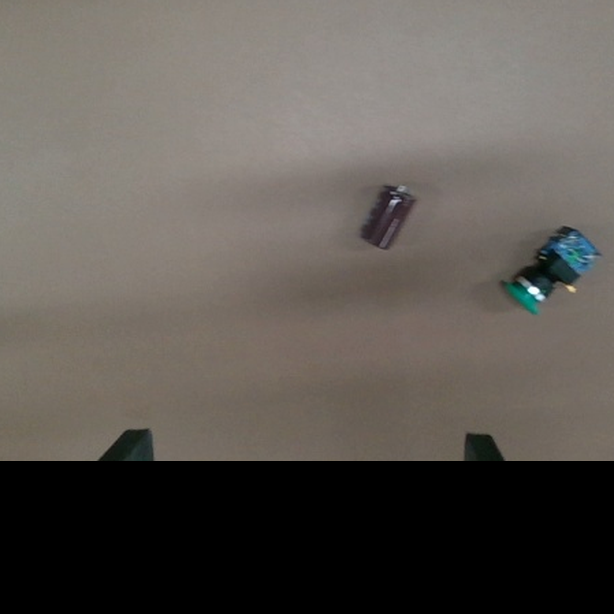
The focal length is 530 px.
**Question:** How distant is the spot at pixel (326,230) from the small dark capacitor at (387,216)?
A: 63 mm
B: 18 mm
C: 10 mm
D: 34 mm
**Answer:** A

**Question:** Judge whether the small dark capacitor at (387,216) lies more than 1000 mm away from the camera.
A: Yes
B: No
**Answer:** B

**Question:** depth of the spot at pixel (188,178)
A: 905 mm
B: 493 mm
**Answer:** B

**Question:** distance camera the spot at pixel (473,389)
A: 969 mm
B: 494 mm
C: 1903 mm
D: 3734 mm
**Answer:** B

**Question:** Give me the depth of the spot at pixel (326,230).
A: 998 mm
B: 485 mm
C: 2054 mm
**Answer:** B

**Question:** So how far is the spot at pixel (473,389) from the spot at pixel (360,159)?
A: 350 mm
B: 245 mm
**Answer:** B

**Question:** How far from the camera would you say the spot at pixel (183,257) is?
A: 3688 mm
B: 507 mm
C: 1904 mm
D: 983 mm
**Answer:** B

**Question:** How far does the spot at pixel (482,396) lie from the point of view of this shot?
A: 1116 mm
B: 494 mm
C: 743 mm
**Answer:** B

